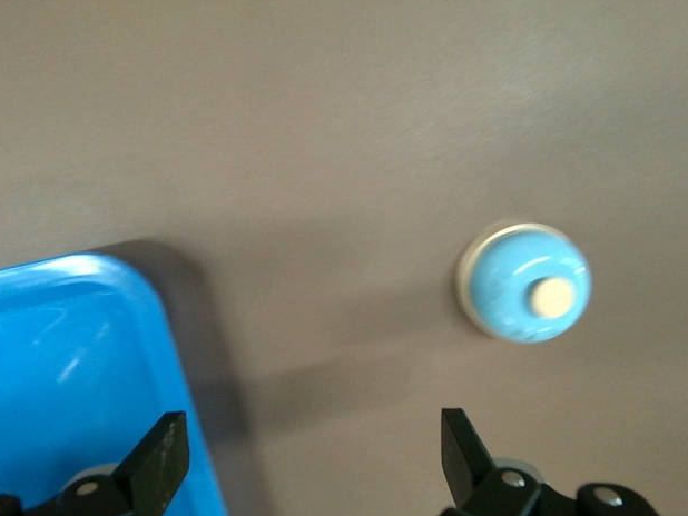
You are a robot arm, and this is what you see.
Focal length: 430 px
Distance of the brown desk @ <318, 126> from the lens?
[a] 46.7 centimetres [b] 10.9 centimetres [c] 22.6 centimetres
c
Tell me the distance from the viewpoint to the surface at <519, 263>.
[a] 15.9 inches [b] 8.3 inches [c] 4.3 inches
b
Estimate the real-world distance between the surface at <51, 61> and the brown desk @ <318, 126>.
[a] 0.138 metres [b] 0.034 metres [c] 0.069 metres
a
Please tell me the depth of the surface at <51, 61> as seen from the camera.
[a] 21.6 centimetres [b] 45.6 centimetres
a
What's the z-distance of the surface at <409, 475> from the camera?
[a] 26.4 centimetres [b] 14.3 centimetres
a
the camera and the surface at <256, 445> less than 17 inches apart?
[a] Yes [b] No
a
